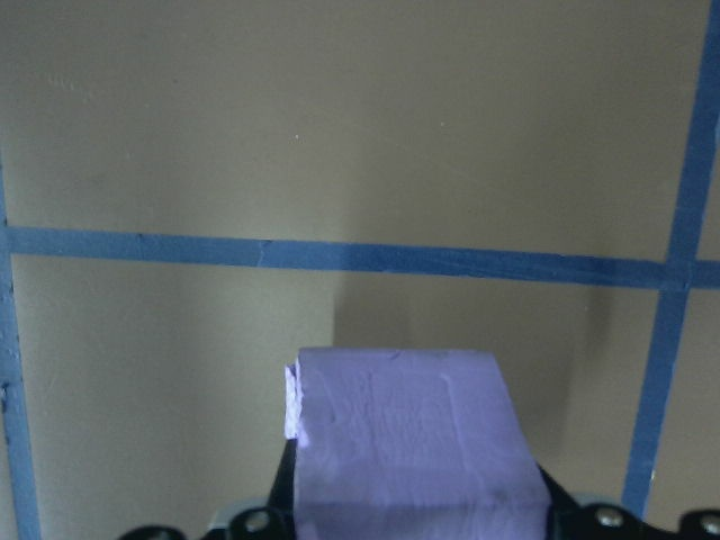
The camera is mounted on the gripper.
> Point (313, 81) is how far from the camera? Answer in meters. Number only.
0.169
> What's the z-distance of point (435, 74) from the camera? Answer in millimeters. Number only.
166
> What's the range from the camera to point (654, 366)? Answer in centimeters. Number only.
18.3
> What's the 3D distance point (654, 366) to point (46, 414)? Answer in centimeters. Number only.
22.8
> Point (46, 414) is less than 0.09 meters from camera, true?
nope
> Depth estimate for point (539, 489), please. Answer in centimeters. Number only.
12.1
